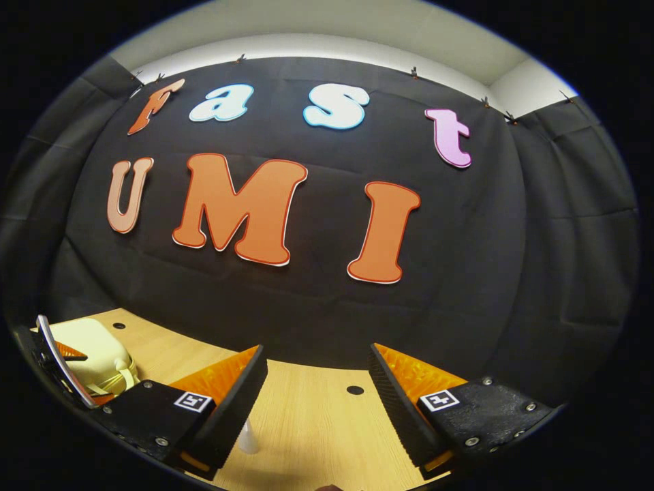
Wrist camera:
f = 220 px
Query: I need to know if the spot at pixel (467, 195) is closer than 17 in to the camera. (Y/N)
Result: N.
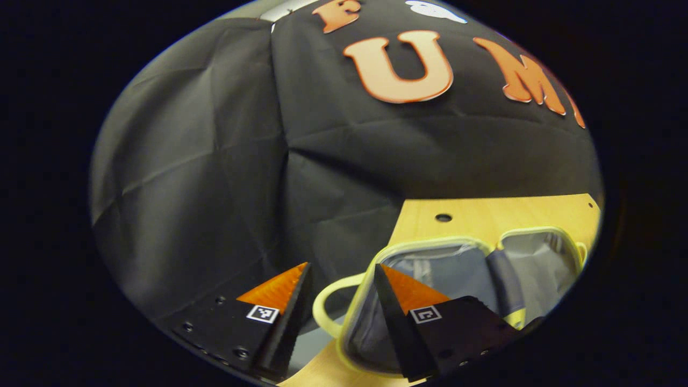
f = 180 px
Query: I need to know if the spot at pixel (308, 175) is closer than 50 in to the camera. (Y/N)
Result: Y.
